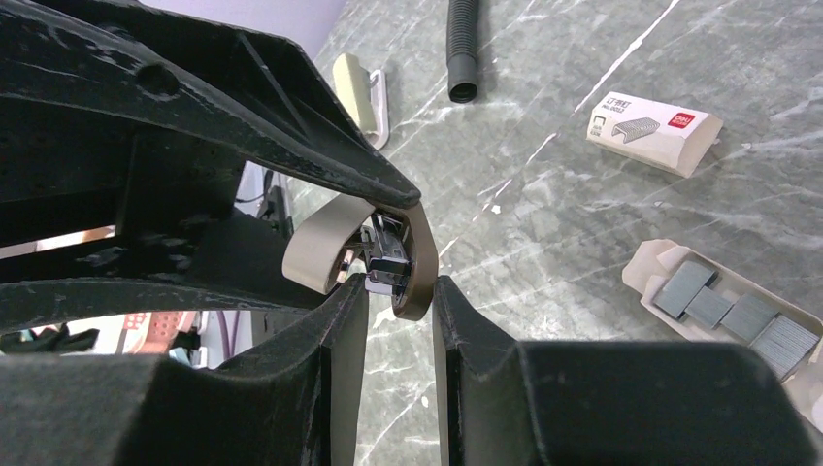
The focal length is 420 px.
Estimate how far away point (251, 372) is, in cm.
6.7
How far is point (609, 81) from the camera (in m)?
0.249
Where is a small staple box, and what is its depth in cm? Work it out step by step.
Location: (658, 133)
Opposite edges: (593, 109), (707, 149)
Apparent size = √((707 − 593)² + (149 − 109)²) = 121 px
True size ≈ 5.7 cm
Distance from the camera = focal length × true size / apparent size = 420 × 5.7 / 121 = 19.8 cm
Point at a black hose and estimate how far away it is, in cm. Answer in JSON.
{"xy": [461, 29], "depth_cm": 34.5}
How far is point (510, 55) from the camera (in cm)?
32.3
